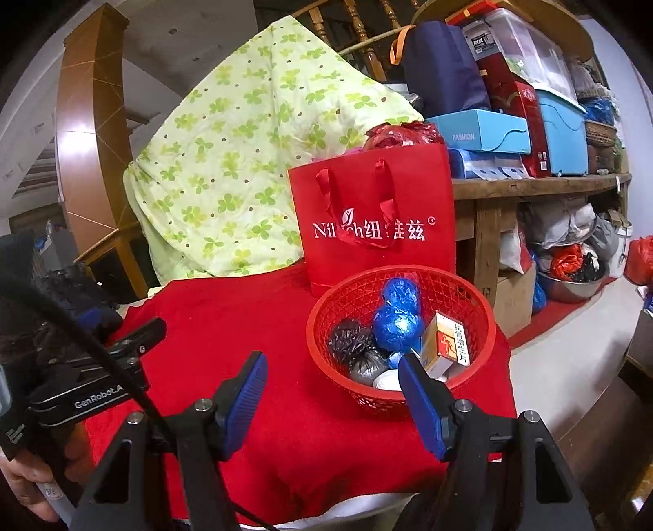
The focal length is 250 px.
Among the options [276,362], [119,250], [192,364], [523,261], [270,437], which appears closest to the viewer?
[270,437]

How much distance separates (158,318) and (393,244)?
40.7 centimetres

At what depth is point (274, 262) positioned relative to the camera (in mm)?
1064

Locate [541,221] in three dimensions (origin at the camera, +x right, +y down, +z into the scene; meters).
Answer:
(0.870, -0.275, 0.737)

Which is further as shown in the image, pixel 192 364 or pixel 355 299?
pixel 192 364

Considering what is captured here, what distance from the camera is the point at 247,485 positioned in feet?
0.809

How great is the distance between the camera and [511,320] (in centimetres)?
80.5

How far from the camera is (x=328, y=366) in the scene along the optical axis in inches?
10.05

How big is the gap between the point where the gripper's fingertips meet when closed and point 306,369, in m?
0.327

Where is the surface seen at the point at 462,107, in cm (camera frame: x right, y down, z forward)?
(37.8, -51.8, 50.5)

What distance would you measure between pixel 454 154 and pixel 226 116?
107.0 cm

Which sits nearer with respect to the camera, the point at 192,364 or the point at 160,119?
the point at 192,364

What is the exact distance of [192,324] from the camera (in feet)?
2.358

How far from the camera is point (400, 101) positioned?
59.3cm

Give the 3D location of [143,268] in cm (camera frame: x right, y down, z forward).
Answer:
(-100.0, -10.6, 106.3)

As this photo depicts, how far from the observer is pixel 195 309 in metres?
0.800

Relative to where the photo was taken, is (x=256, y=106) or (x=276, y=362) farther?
(x=256, y=106)

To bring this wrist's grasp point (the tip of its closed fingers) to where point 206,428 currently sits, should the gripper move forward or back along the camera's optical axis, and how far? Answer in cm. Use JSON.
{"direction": "back", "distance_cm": 5.8}

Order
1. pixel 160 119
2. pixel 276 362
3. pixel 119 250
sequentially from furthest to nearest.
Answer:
pixel 160 119
pixel 119 250
pixel 276 362

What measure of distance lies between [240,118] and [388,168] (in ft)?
3.338

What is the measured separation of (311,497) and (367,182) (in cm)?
51.2

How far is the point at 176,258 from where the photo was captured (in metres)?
1.142

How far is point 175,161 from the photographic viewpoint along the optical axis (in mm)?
990

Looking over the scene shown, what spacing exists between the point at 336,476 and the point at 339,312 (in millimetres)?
241

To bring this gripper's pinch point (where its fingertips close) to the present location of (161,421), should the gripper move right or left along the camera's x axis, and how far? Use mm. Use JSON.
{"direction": "left", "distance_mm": 59}

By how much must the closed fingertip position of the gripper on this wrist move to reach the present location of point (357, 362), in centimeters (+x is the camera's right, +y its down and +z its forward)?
(3.3, 6.0, 18.5)

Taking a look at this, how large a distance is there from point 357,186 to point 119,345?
44.0 cm
